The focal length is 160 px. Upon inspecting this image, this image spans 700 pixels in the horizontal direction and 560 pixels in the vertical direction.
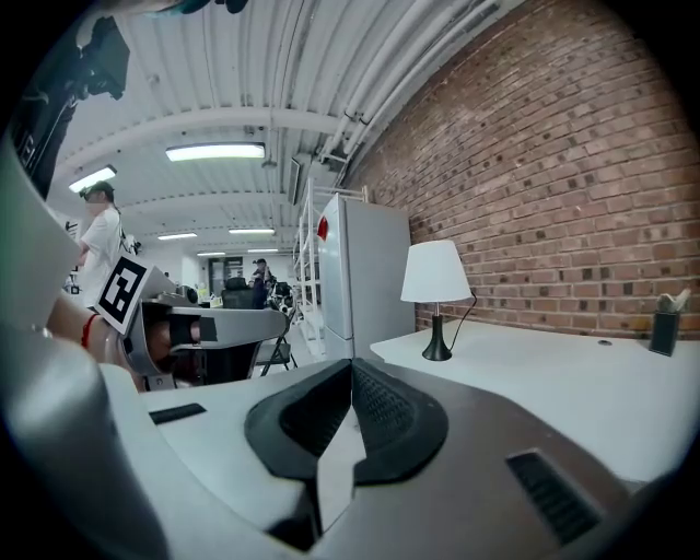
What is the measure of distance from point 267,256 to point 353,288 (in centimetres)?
437.8

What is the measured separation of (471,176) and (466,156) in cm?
13.7

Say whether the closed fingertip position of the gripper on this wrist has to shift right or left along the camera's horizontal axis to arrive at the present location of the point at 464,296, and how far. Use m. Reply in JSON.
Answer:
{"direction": "right", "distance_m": 0.313}

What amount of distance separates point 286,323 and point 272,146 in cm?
274.3

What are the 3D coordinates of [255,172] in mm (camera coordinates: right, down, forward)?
(-1666, -1857, 2375)

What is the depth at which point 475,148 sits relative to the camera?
0.645 m

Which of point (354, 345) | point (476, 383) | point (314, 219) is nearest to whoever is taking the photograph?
point (476, 383)

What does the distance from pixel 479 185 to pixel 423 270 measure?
2.371 ft

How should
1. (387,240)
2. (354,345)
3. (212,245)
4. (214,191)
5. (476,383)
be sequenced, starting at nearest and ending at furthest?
(476,383) → (354,345) → (387,240) → (214,191) → (212,245)

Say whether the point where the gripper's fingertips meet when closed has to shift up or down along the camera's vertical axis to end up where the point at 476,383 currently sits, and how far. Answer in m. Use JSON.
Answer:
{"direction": "down", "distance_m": 0.209}

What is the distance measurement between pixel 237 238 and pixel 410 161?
5.033m

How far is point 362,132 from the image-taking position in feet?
4.522

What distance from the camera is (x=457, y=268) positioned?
413 mm

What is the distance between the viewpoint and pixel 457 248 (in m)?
0.865

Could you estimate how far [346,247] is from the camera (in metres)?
0.930

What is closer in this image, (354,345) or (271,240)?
(354,345)

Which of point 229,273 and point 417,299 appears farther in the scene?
point 229,273

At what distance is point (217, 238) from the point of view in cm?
417.1

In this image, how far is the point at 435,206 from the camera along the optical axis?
981 millimetres

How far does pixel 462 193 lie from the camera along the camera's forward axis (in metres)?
0.789

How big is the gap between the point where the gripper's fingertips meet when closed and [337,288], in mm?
874

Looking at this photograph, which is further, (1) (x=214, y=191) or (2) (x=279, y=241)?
(2) (x=279, y=241)

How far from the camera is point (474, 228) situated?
29.76 inches

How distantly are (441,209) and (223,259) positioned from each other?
17.657 feet

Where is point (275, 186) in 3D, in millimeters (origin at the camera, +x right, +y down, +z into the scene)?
(-1522, -1853, 2927)

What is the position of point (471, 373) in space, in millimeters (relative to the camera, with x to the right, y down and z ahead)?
(331, 261, 354)

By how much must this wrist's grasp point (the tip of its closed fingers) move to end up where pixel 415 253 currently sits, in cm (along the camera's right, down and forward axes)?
(19.9, -12.7, 36.3)
